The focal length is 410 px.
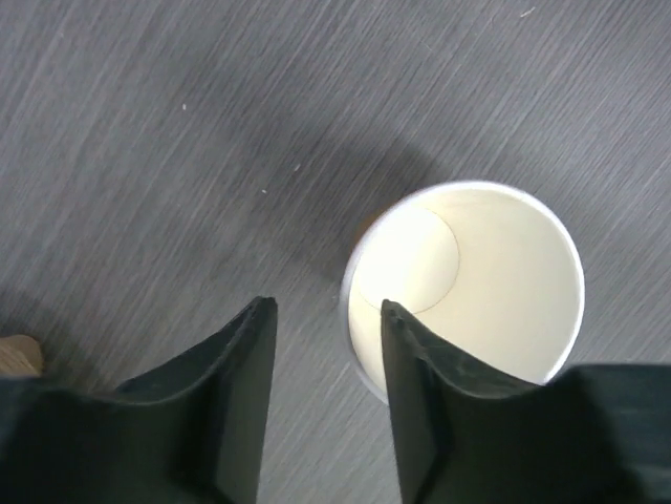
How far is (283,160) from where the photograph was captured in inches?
8.51

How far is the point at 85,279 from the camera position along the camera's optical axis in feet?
0.728

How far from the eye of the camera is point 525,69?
0.215 metres

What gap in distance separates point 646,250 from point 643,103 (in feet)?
0.275

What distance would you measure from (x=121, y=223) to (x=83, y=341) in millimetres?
72

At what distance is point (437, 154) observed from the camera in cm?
22.1

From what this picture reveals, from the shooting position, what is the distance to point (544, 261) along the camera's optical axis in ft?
0.491

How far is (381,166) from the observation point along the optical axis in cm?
22.0

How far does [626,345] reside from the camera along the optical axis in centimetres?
25.4

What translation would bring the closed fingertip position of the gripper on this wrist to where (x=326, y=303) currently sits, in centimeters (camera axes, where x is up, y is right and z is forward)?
(-1.0, -0.2, 8.5)

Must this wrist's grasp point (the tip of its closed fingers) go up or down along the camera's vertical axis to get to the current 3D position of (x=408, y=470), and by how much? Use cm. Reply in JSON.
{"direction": "down", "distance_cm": 4.1}

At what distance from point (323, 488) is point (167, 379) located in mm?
224

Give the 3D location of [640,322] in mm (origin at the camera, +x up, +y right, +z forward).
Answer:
(-42, 187, 251)

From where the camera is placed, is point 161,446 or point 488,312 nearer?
point 161,446

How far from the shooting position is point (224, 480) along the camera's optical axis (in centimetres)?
8.9

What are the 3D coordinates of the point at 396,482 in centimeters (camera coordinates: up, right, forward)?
(-14.7, 3.9, 26.3)

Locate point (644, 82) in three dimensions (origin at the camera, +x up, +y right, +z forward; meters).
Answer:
(0.093, 0.167, 0.220)

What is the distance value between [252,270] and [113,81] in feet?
0.384

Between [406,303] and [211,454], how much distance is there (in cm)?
16.7

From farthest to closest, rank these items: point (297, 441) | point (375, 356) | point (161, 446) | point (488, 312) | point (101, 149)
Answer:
point (297, 441) → point (101, 149) → point (488, 312) → point (375, 356) → point (161, 446)

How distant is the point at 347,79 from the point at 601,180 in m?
0.153

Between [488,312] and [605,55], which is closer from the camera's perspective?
[488,312]

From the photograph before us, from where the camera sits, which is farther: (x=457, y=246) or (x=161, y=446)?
(x=457, y=246)

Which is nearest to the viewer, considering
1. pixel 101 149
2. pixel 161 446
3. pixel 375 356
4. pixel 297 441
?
pixel 161 446

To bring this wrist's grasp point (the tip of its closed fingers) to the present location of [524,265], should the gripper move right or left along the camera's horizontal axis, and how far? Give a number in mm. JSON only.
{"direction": "right", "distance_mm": 77}

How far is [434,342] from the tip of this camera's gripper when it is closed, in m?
0.056

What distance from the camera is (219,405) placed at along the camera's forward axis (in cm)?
8.4
